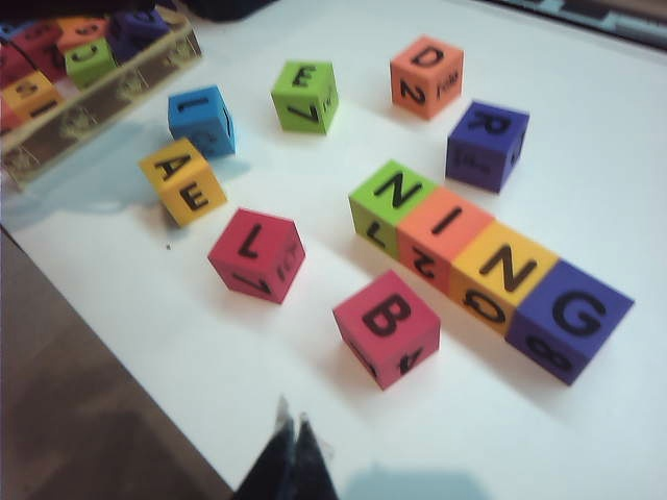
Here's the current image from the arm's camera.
Q: Looking from the camera, where would a wedge on the purple block at (564,322) stop it from drifting sideways into the green block at (304,94), left or right?
A: left
Q: To push the blue block at (200,117) away from the orange block at (427,72), which side of the blue block at (200,117) does my hand go on, left or right, from the camera's view?
A: right
Q: Suppose the orange block at (427,72) slid a tiny bit left within the picture. Would its on-screen distance from the purple block at (564,322) grow?
A: yes
Q: Is the blue block at (200,117) closer to the image's left edge than to its right edge?
A: yes
Q: Taking image rows numbered from the top, is the row of the blue block at (200,117) minus the row of the purple block at (564,322) positive or negative?
A: negative
